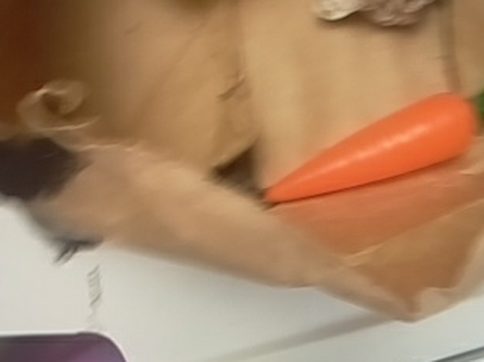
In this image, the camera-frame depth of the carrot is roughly 23.4 centimetres.
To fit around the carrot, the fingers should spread 2.5 centimetres.
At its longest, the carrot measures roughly 9.6 centimetres.
